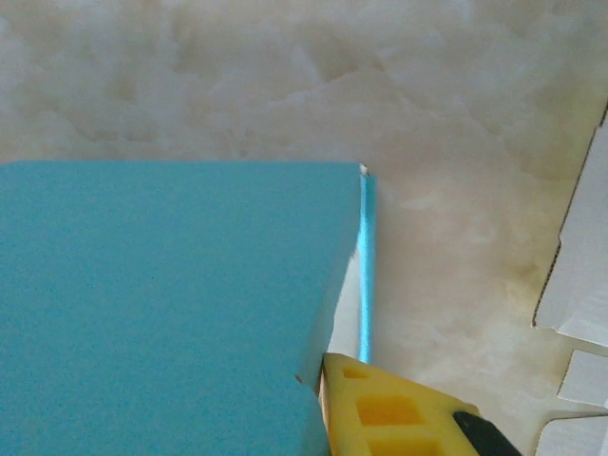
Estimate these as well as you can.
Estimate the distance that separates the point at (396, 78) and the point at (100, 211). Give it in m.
0.156 meters
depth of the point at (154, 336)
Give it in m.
0.084 meters
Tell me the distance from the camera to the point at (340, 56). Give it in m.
0.201 meters
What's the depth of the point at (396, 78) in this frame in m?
0.196 meters
